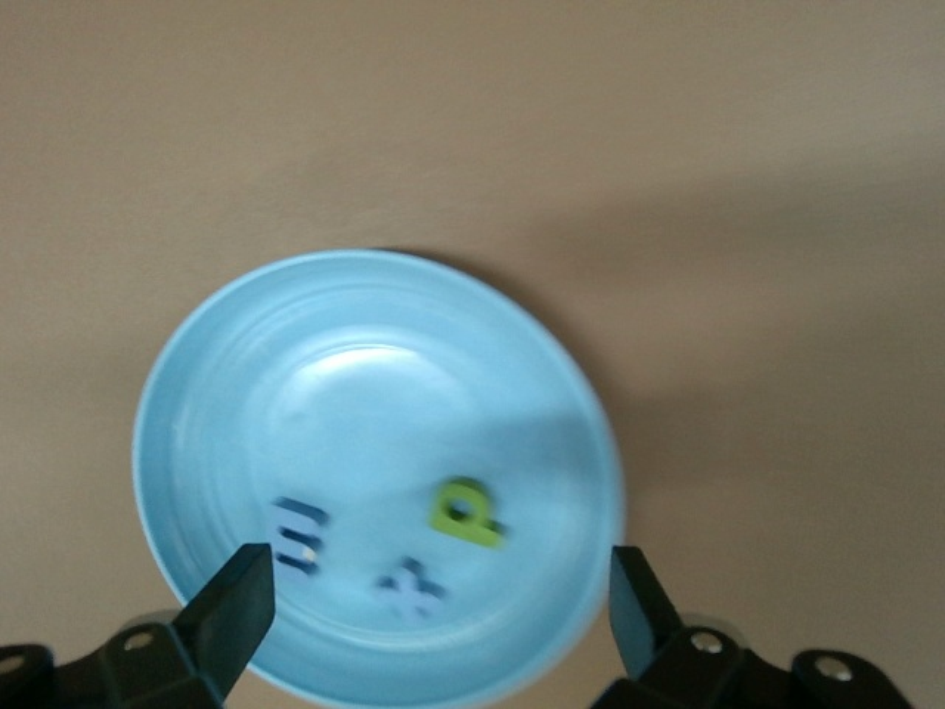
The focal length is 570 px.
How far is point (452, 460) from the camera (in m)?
0.24
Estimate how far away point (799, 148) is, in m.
0.20
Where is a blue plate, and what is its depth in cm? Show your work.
Pixel: (369, 383)
Edges: (133, 479), (622, 479)
Apparent span = 622 - 133 = 489 px
Real span ≈ 19.8 cm
Depth = focal length · real span / apparent span = 570 · 19.8 / 489 = 23.1 cm
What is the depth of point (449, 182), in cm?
22.3
